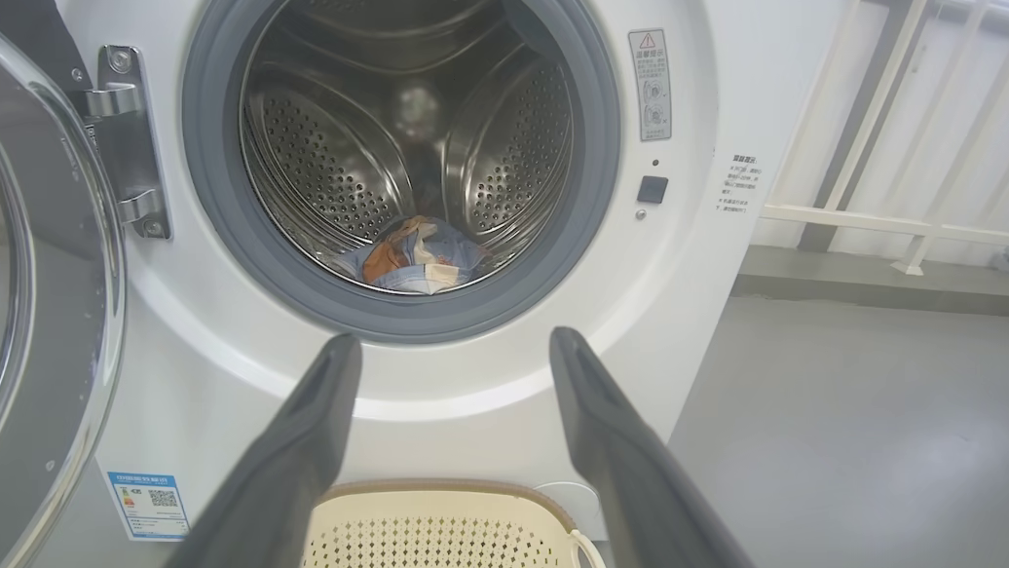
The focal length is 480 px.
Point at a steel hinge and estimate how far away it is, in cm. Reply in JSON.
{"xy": [127, 142], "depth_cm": 32.9}
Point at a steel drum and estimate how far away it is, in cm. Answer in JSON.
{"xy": [411, 113], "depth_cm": 68.3}
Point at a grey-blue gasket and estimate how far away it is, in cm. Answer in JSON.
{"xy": [221, 113], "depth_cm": 34.1}
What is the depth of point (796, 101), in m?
0.354
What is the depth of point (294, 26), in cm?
62.5
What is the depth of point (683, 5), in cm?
32.7
